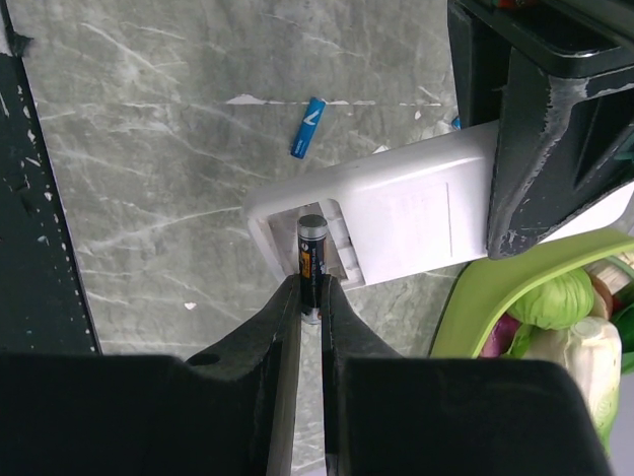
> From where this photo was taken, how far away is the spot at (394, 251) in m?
0.144 m
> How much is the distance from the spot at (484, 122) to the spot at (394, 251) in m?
0.053 m
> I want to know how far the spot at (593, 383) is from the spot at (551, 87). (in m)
0.502 m
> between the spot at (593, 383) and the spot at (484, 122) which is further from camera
The spot at (593, 383)
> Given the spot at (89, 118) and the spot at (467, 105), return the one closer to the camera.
The spot at (467, 105)
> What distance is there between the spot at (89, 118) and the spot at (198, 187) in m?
0.077 m
